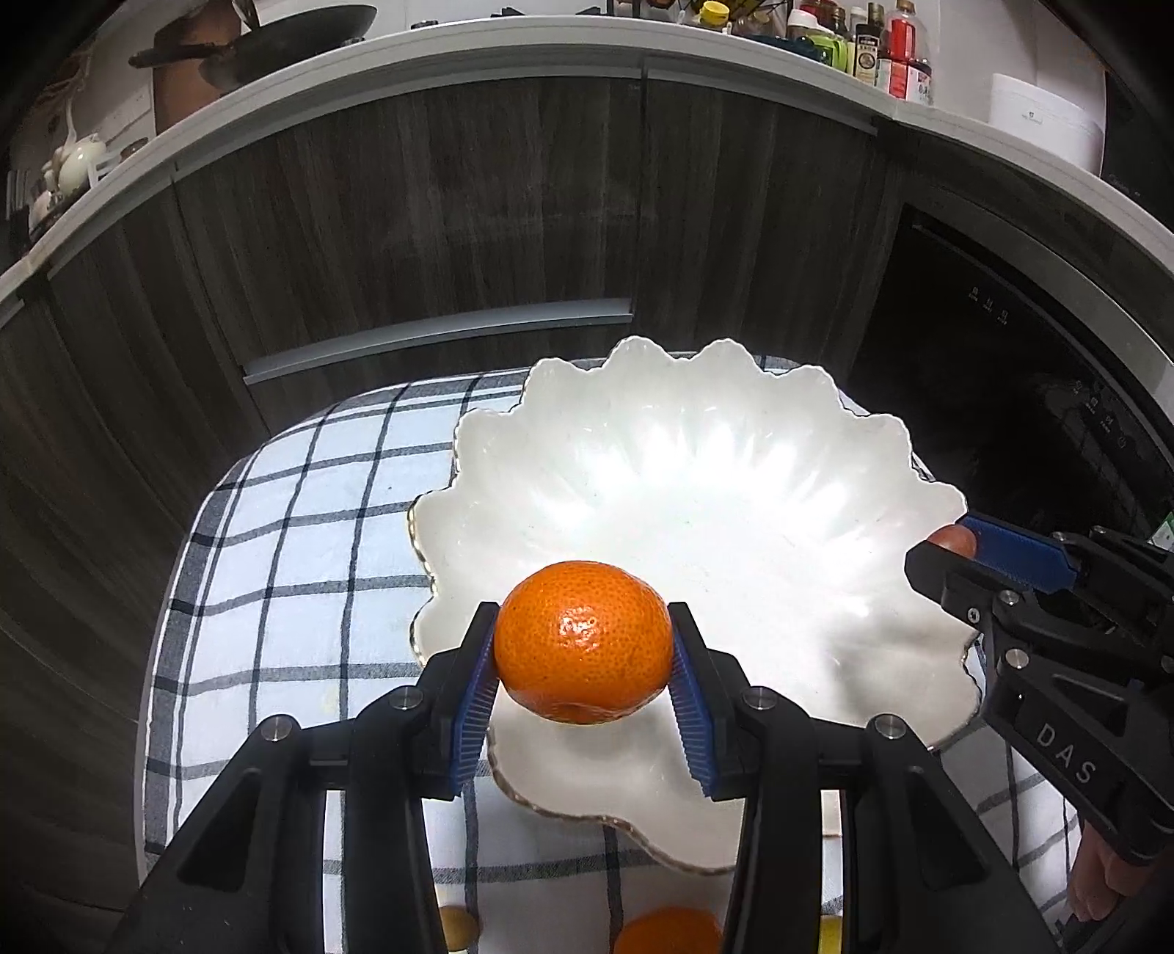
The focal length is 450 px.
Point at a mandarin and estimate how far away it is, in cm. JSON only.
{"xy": [580, 634], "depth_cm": 9.0}
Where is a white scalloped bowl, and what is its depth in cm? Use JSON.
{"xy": [772, 508], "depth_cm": 26.7}
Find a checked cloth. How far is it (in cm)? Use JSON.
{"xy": [299, 584], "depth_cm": 23.3}
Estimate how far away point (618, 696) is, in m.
0.086
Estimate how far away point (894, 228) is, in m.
0.459
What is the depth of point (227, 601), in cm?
22.0
